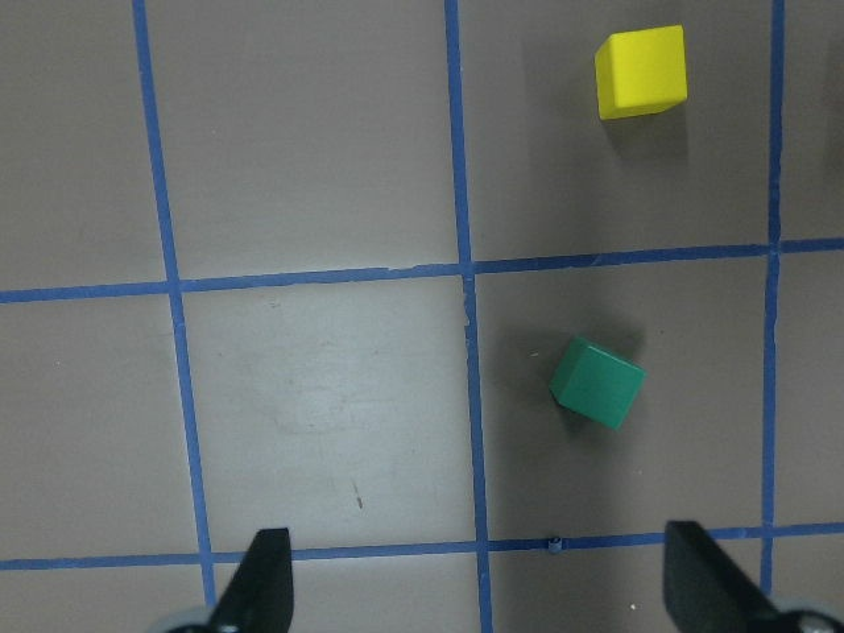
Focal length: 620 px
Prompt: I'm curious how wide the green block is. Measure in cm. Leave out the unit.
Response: 6.2

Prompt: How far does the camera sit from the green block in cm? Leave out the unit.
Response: 47.0

